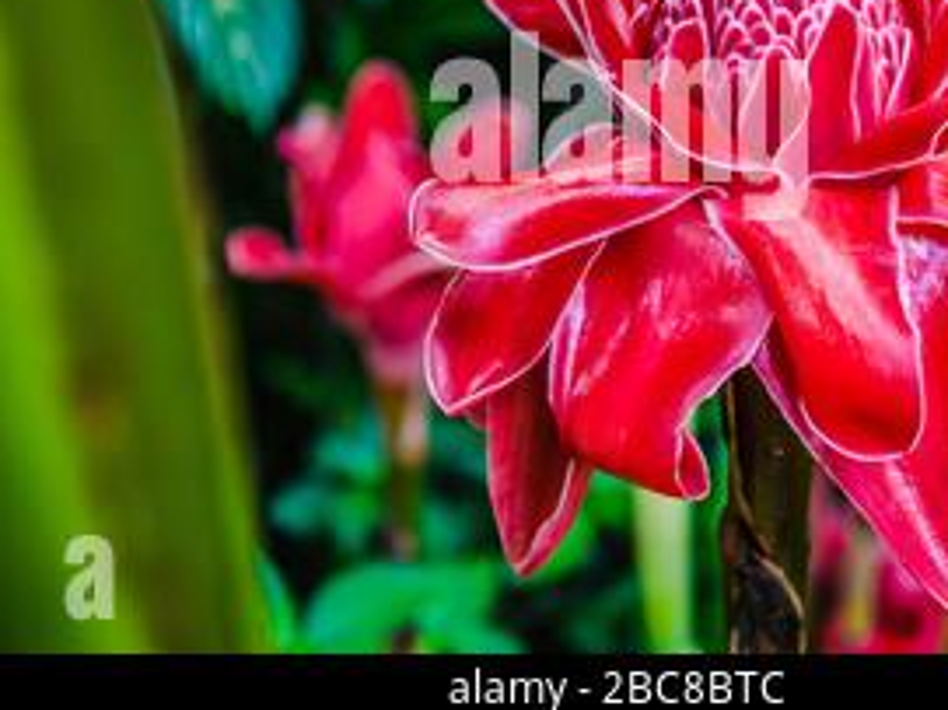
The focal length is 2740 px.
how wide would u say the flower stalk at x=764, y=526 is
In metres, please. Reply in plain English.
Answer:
It's about 0.016 metres across.
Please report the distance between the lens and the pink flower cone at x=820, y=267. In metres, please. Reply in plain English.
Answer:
The pink flower cone at x=820, y=267 sits about 0.488 metres away.
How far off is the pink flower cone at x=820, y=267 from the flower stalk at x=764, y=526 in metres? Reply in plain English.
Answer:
That's roughly 0.054 metres.
